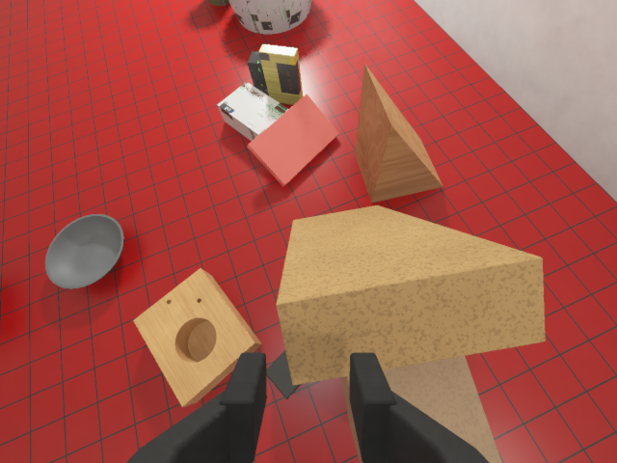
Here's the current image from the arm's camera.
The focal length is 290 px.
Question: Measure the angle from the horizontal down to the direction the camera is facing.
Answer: 66 degrees

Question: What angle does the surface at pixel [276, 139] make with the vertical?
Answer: 58 degrees

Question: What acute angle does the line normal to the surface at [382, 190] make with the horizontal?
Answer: 0 degrees

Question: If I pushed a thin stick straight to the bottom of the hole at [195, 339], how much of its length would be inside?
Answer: 30 mm

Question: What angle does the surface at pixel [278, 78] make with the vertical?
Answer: 0 degrees

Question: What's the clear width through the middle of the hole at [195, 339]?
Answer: 44 mm

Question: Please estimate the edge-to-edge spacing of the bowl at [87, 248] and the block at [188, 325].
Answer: 78 mm

